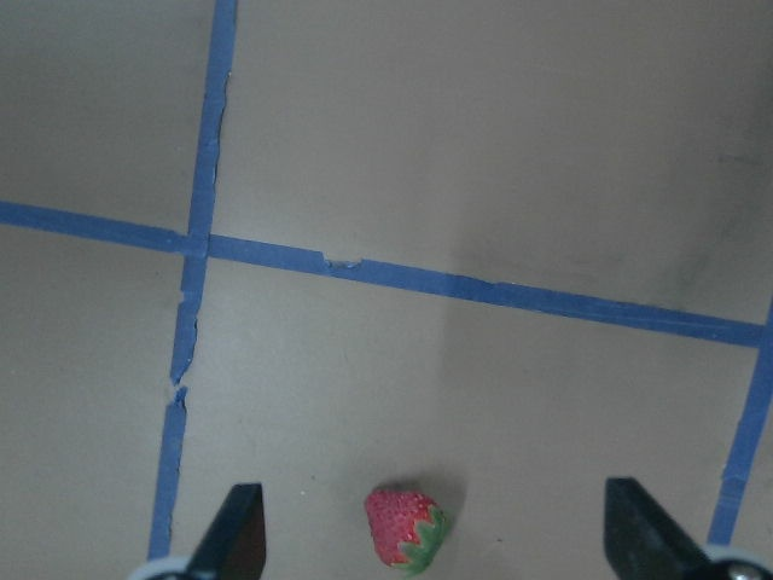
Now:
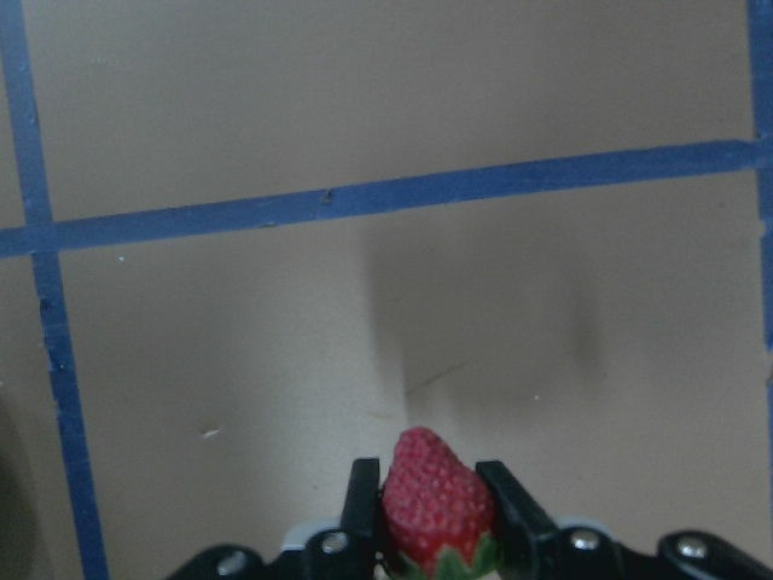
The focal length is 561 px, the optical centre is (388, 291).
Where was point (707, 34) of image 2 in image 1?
[167, 128]
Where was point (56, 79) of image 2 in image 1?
out of view
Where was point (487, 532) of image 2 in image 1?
moved
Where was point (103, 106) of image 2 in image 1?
out of view
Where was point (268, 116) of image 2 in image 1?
out of view
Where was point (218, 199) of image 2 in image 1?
out of view
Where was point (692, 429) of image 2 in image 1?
[114, 401]
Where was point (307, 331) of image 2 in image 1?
out of view
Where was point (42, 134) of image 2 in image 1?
out of view
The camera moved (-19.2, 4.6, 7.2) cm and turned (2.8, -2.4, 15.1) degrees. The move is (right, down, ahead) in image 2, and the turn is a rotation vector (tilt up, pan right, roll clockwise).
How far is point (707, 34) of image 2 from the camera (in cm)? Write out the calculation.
Match in image 1: (167, 128)
Lens distortion: small
Corrected for the turn = (167, 128) rotated by (-2.8, 2.4, -15.1) degrees = (165, 218)
Parallax in x = 165 - 707 = -542 px
Pixels from centre = 165 - 388 = -223 px
Depth = (focal length * move right - pixels from centre * move ahead) / parallax = (561 * (-19.2) - (-223) * 7.2) / (-542) = (-10771.2 - (-1605.6)) / (-542) = -9165.6 / (-542) = 16.9 cm
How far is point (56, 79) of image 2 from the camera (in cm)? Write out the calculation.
Match in image 1: out of view, so can't triangulate
Estimated depth ~ 18.6 cm
